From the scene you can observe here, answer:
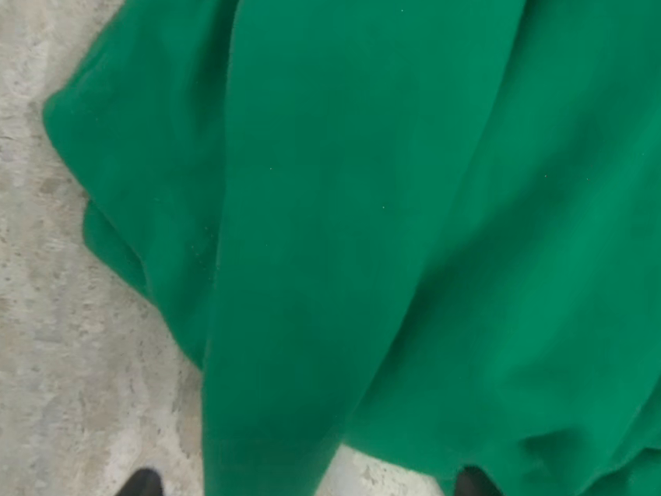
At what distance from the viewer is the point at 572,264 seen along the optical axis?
12.9 cm

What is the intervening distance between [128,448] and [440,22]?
0.469 ft

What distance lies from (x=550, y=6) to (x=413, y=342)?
0.082 m

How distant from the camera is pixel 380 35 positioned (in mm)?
116

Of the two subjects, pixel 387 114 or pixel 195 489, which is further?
pixel 195 489

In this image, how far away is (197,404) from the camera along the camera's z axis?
6.49 inches

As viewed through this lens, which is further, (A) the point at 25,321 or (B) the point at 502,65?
(A) the point at 25,321

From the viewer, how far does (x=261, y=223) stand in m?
0.125

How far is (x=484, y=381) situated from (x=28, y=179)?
0.469ft

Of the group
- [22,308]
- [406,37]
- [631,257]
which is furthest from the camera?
[22,308]

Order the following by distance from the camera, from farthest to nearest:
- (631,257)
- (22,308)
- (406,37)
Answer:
(22,308), (631,257), (406,37)

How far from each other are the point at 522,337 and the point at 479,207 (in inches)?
1.20

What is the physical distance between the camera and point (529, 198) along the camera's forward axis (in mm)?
128

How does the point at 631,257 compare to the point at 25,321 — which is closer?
the point at 631,257

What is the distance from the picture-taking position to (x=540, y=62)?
0.124 m

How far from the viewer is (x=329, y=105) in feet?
0.391

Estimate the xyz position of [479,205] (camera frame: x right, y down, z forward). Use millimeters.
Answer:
(36, -10, 129)

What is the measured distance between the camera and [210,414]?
0.416ft

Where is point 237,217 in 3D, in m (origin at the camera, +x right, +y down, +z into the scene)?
(-0.023, -0.007, 0.126)

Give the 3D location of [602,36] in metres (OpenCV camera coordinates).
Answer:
(0.065, -0.047, 0.123)

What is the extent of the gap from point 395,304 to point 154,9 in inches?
3.95

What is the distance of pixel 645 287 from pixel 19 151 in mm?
183

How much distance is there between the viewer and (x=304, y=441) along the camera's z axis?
0.416ft
